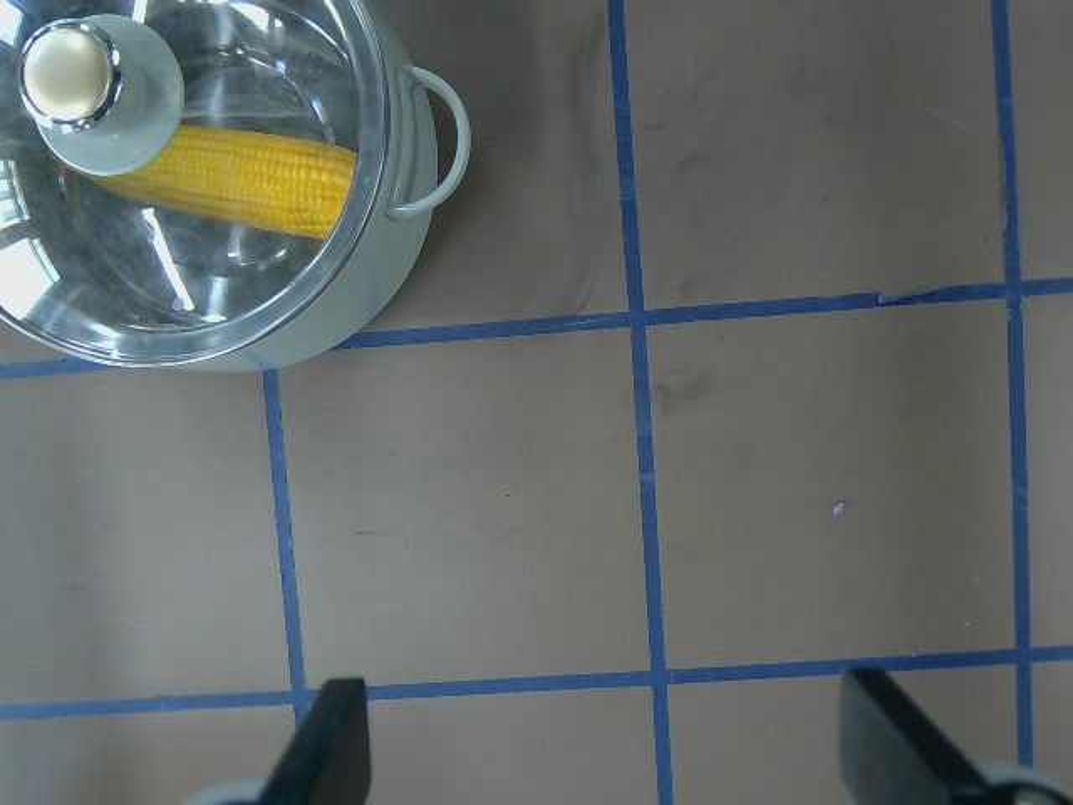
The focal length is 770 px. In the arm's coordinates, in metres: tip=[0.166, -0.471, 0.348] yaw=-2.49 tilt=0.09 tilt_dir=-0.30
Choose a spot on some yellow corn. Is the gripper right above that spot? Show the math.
Yellow corn: at (237, 176)
Where the gripper would land: (590, 481)
Error right in the image ≈ -0.184 m
Error up in the image ≈ 0.177 m
Image right, in the arm's axes = (cos(yaw), sin(yaw)) = (cos(-2.49), sin(-2.49)) = (-0.795, -0.606)
Image up, in the arm's axes = (-sin(yaw), cos(yaw)) = (0.606, -0.795)
Move = error right × image right + error up × image up = -0.184 × (-0.795, -0.606) + 0.177 × (0.606, -0.795) = (0.254, -0.029) m
Goal = tip + move = (0.166, -0.471) + (0.254, -0.029) = (0.420, -0.500) m
Length of the move = √(0.254² + (-0.029)²) = 0.256 m
Lined up (within 0.02 m)? 0.256 ≥ 0.02, so no
